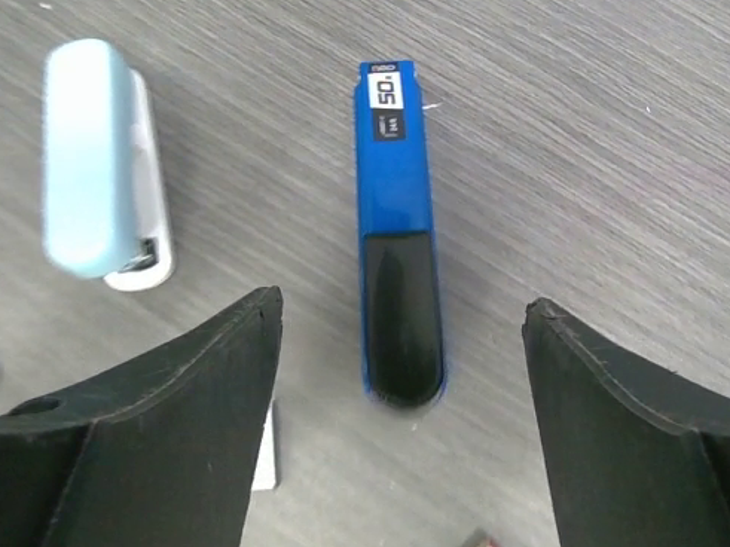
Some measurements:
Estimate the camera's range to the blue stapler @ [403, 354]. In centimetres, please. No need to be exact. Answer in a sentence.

It's about 20cm away.

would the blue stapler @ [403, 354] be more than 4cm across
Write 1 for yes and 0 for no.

0

